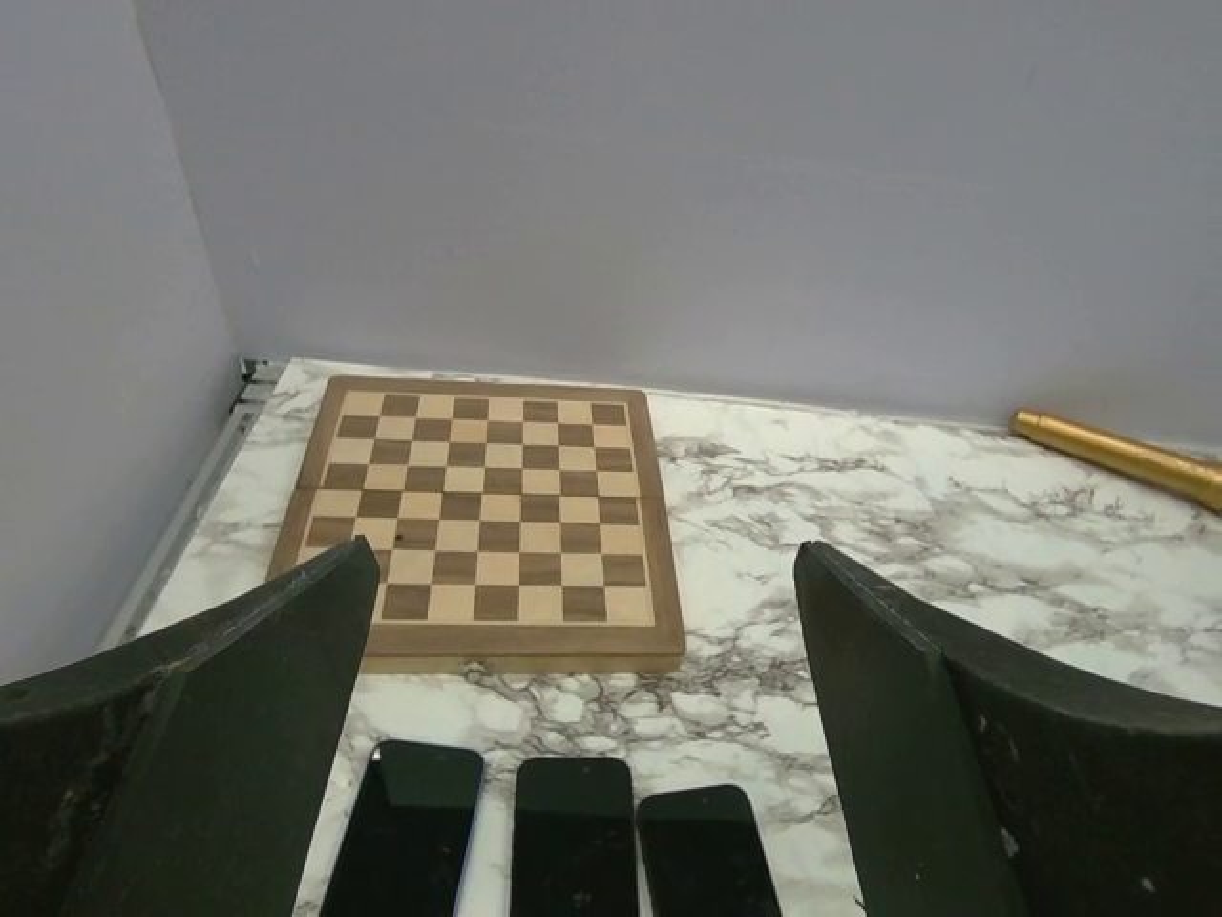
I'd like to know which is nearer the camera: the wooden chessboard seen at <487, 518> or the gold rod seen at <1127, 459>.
The closer one is the wooden chessboard.
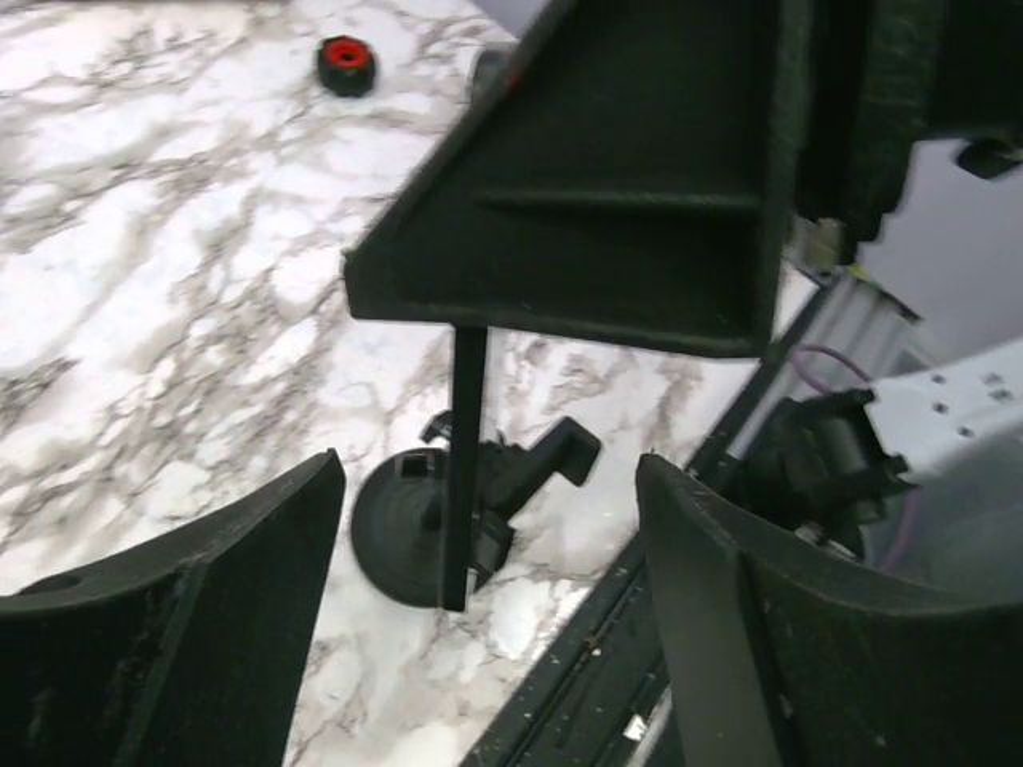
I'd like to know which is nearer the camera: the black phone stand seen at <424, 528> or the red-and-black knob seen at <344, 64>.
The closer one is the black phone stand.
